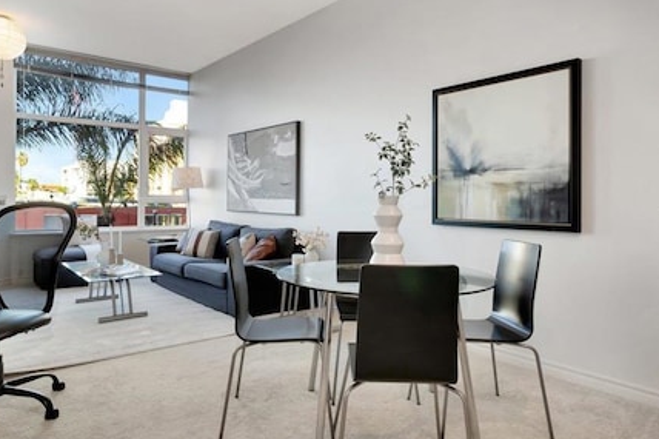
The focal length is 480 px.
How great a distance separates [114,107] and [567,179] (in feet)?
20.0

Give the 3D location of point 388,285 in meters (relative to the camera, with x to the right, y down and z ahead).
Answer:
(0.21, 0.23, 1.73)

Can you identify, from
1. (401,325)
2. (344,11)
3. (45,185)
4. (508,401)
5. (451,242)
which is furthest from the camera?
(45,185)

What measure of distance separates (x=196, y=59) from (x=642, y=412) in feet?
20.0

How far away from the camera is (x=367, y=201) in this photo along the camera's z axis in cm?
431

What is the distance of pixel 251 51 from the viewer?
5885mm

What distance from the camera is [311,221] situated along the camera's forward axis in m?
4.94

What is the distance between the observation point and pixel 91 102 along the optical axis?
660 centimetres

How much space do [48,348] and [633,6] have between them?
4310mm

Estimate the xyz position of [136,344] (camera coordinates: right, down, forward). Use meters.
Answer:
(-1.46, 0.94, 3.56)

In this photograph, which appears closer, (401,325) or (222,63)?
(401,325)

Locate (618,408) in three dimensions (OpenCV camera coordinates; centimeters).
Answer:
(152, 100, 266)

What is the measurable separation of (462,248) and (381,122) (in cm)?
132

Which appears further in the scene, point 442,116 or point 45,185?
point 45,185

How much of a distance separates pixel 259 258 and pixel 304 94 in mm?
1787

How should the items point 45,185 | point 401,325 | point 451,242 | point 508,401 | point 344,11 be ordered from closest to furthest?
point 401,325, point 508,401, point 451,242, point 344,11, point 45,185

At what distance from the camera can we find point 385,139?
162 inches

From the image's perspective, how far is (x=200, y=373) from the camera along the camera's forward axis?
3.03 meters

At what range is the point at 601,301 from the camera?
9.58 ft

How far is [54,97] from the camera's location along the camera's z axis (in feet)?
20.7

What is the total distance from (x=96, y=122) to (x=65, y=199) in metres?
1.17

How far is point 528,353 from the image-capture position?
3.29 m

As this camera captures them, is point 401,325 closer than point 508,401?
Yes
